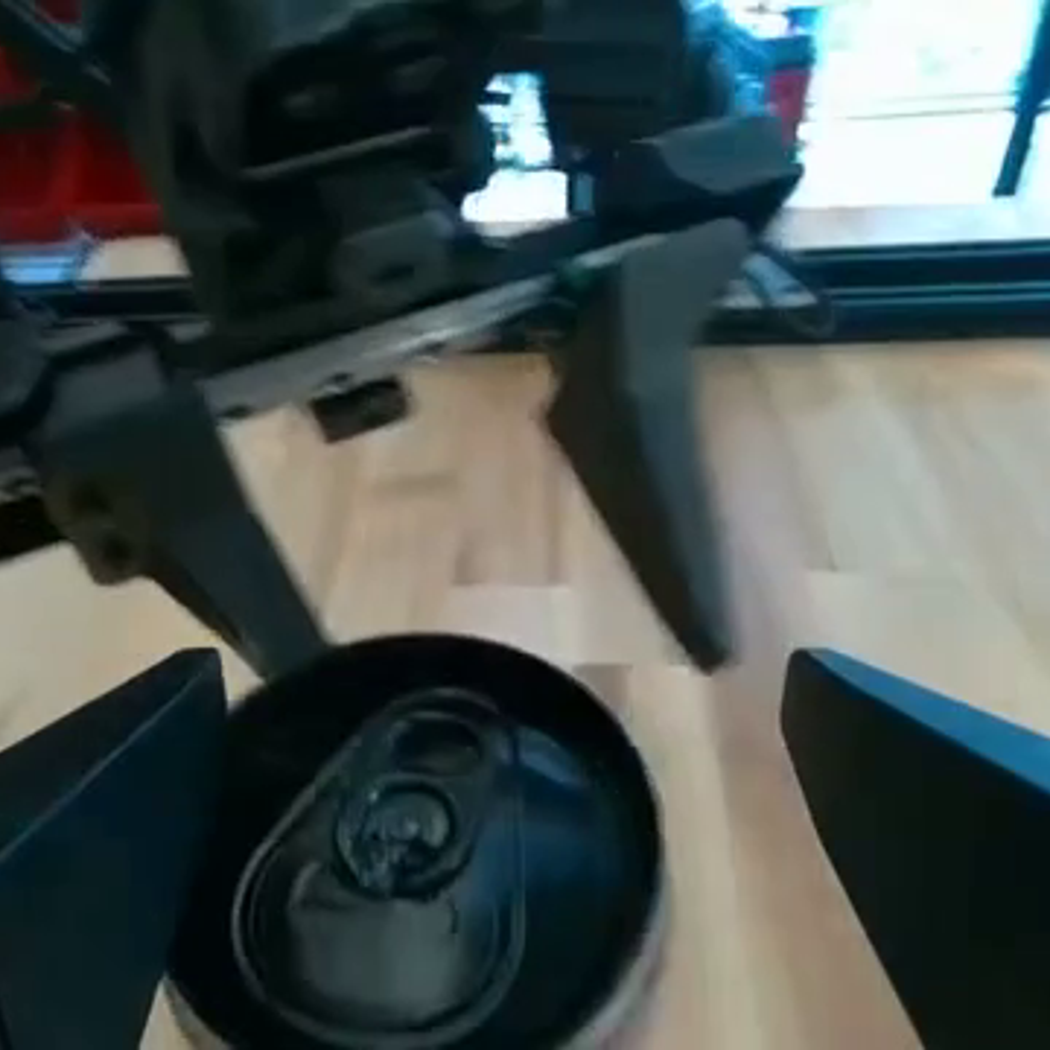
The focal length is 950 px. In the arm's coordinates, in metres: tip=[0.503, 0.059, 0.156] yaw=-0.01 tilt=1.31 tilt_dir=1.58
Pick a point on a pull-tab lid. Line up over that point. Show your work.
Pull-tab lid: at (415, 841)
Where the gripper would land: below the picture
Offset right in the picture ≈ -0.014 m
Offset up in the picture ≈ 0.004 m
Picture right, in the arm's axes = (cos(yaw), sin(yaw)) = (cos(-0.01), sin(-0.01)) = (1.000, -0.010)
Picture up, in the arm's axes = (-sin(yaw), cos(yaw)) = (0.010, 1.000)
Move = offset right × picture right + offset up × picture up = -0.014 × (1.000, -0.010) + 0.004 × (0.010, 1.000) = (-0.014, 0.004) m
Target = tip + move = (0.503, 0.059) + (-0.014, 0.004) = (0.489, 0.063) m
Distance to move = √((-0.014)² + 0.004²) = 0.015 m
Lined up to begin with (within 0.02 m)? 0.015 < 0.02, so yes
